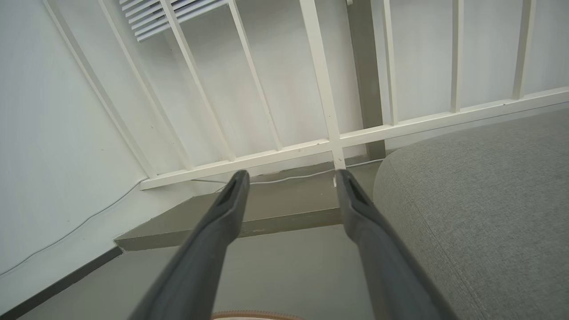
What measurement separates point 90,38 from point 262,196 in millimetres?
852

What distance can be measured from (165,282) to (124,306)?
3.019 feet

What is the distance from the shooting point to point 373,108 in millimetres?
863

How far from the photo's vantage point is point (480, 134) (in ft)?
1.204

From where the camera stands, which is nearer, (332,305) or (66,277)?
(332,305)

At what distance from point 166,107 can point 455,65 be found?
105.5cm

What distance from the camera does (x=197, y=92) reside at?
0.983 meters

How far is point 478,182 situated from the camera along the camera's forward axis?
11.07 inches

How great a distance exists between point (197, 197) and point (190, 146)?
250 millimetres

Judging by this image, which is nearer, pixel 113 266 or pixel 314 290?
pixel 314 290

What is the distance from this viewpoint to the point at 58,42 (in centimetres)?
69.2

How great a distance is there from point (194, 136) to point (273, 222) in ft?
1.931

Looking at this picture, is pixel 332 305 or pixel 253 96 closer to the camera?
pixel 332 305

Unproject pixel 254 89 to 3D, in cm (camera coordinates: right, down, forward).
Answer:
(-13.0, -30.2, 94.7)

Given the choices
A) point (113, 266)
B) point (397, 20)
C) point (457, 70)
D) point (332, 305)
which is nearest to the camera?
point (332, 305)

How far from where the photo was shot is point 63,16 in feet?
2.237

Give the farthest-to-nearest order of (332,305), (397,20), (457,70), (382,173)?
(397,20), (457,70), (332,305), (382,173)

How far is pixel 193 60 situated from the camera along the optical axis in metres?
0.690

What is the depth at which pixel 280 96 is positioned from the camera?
37.46 inches

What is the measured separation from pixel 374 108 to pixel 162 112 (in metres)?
0.806

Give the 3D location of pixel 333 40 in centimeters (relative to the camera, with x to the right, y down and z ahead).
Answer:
(19.1, -45.8, 83.7)

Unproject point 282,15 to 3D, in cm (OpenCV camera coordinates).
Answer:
(-0.9, -54.3, 81.4)

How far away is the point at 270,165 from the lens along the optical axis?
1081 mm
